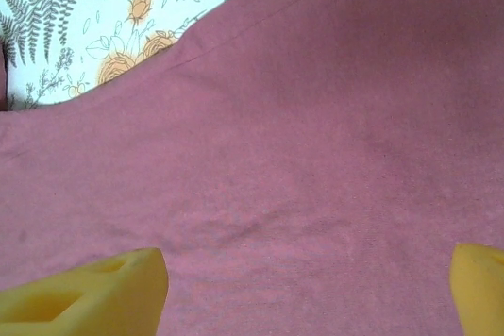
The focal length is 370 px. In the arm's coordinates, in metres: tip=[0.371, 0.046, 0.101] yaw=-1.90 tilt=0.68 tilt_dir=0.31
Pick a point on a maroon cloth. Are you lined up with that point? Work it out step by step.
Maroon cloth: pixel (390, 104)
Where the gripper would land, going straight down: (387, 213)
Error right in the image ≈ 0.004 m
Error up in the image ≈ 0.051 m
Image right, in the arm's axes = (cos(yaw), sin(yaw)) = (cos(-1.90), sin(-1.90)) = (-0.323, -0.946)
Image up, in the arm's axes = (-sin(yaw), cos(yaw)) = (0.946, -0.323)
Move = error right × image right + error up × image up = 0.004 × (-0.323, -0.946) + 0.051 × (0.946, -0.323) = (0.047, -0.020) m
Target = tip + move = (0.371, 0.046) + (0.047, -0.020) = (0.418, 0.026) m
Distance to move = √(0.047² + (-0.020)²) = 0.051 m
Lined up (within 0.02 m)? 0.051 ≥ 0.02, so no
